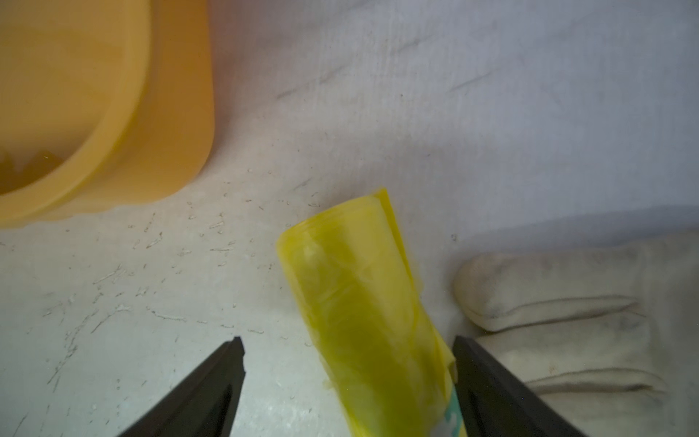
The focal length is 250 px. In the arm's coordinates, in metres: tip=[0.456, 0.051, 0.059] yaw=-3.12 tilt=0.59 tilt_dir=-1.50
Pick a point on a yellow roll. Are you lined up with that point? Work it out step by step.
Yellow roll: pixel (351, 288)
Where the gripper would land: (346, 353)
Offset right in the picture ≈ 0.002 m
Offset up in the picture ≈ 0.024 m
Picture right, in the arm's axes = (cos(yaw), sin(yaw)) = (cos(-3.12), sin(-3.12)) = (-1.000, -0.022)
Picture up, in the arm's axes = (-sin(yaw), cos(yaw)) = (0.022, -1.000)
Move = offset right · picture right + offset up · picture up = 0.002 · (-1.000, -0.022) + 0.024 · (0.022, -1.000) = (-0.001, -0.024) m
Goal = tip + move = (0.456, 0.051) + (-0.001, -0.024) = (0.455, 0.027) m
Distance to move = √((-0.001)² + (-0.024)²) = 0.024 m
Lined up (within 0.02 m)? 0.024 ≥ 0.02, so no
